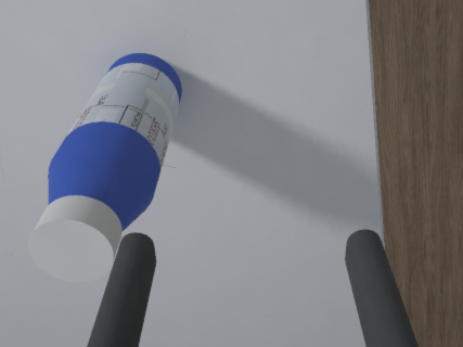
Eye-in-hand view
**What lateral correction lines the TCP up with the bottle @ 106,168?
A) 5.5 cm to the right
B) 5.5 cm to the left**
B) 5.5 cm to the left

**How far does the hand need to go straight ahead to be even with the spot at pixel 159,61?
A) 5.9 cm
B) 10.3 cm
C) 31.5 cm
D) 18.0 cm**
D) 18.0 cm

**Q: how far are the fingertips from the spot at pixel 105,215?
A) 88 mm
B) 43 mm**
A) 88 mm

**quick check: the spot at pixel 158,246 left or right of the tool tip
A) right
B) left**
B) left

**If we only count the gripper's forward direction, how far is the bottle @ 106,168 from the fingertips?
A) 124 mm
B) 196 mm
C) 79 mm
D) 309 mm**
C) 79 mm

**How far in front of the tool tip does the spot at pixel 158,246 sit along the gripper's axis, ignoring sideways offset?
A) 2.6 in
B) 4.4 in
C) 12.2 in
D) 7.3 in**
D) 7.3 in

